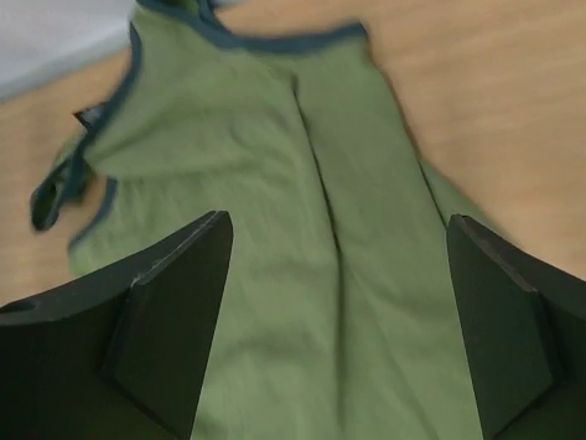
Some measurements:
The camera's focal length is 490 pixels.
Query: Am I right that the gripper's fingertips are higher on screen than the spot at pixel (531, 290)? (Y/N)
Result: Y
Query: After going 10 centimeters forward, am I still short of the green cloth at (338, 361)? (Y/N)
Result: N
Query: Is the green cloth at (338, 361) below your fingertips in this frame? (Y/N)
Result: Y
